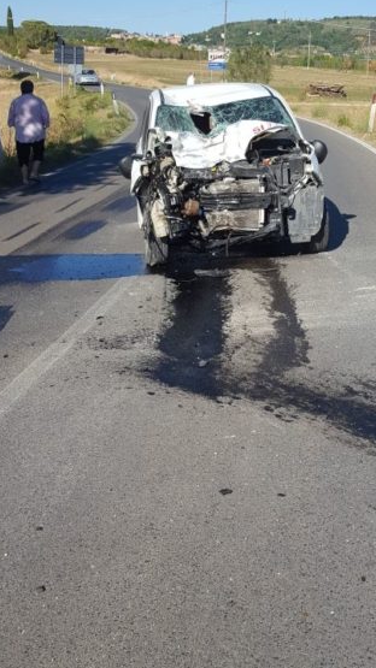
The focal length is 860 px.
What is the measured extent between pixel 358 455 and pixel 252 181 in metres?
4.09

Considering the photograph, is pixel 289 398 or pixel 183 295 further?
pixel 183 295

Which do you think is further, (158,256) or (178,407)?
(158,256)

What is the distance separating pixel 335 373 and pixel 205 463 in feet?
4.67

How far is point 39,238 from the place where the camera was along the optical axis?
9951mm

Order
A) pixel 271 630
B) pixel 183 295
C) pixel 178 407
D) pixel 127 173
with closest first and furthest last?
pixel 271 630, pixel 178 407, pixel 183 295, pixel 127 173

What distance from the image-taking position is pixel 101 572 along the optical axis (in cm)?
324

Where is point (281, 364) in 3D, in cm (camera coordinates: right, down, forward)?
(58, 18, 534)

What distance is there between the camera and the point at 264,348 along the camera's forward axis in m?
5.65

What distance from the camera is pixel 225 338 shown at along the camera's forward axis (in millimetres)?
5878

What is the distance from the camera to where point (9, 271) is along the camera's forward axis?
823 centimetres

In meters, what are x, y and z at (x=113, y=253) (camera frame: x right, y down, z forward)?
(-0.77, -0.85, 8.97)

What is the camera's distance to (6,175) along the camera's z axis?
15380 mm

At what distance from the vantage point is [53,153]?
19.4m

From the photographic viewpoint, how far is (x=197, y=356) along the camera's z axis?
554 cm

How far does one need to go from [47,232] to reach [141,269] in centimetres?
255

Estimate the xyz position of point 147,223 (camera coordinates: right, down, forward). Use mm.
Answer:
(-369, -1018, 7842)

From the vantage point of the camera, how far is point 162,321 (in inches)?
250

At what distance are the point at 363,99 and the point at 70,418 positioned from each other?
5760cm

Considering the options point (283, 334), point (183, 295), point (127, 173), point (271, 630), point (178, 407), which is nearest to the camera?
point (271, 630)

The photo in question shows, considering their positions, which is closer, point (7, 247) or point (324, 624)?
point (324, 624)

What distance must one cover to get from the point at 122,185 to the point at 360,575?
39.8 feet

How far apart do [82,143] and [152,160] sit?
50.0 feet
